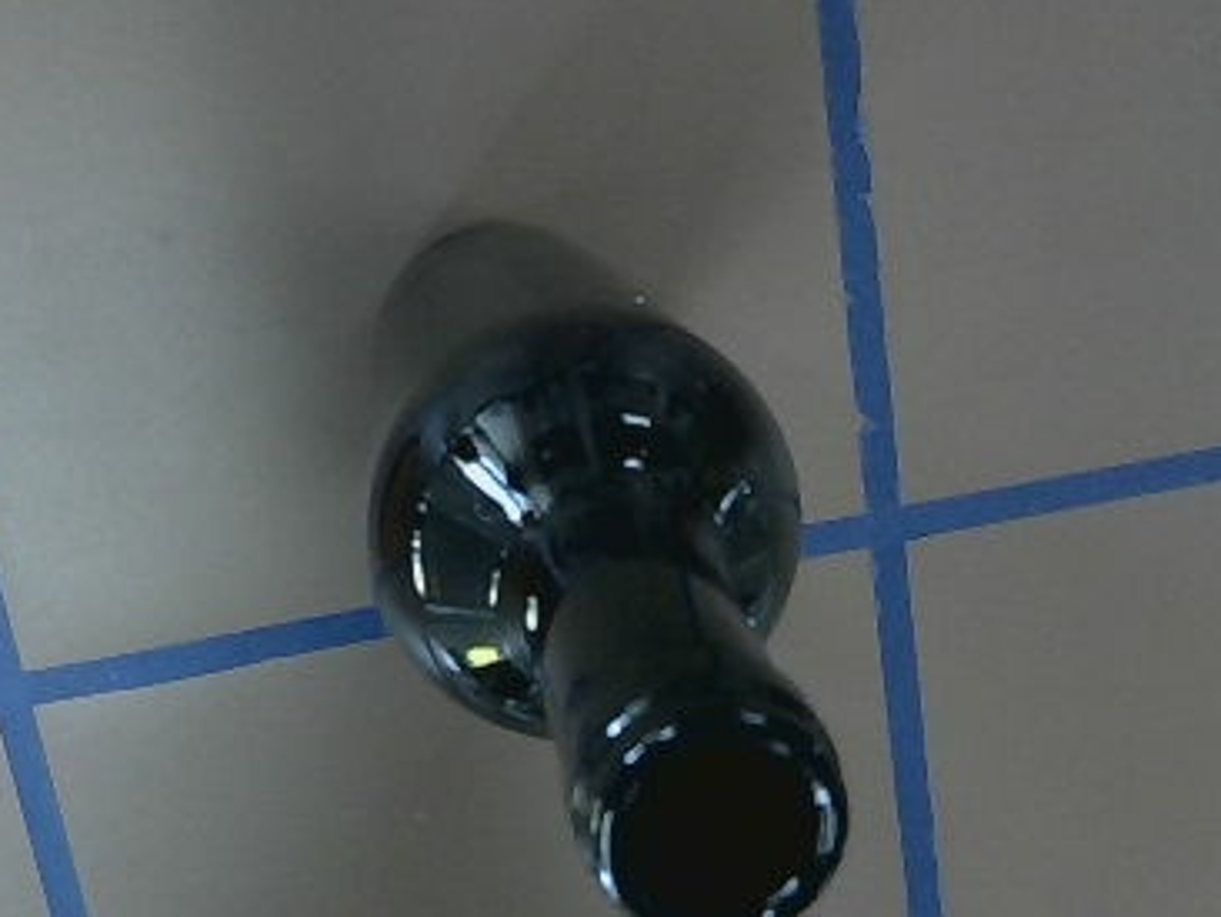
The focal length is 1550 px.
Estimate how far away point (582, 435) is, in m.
0.24
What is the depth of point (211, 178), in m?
0.39
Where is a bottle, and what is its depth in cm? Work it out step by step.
Location: (585, 488)
Opposite edges: (389, 617), (798, 554)
Size in the image = √((798 − 389)² + (617 − 554)²) = 414 px
Physical size ≈ 6.7 cm
Distance = focal length × physical size ÷ size in the image = 1550 × 6.7 ÷ 414 = 25.1 cm
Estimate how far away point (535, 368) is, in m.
0.25
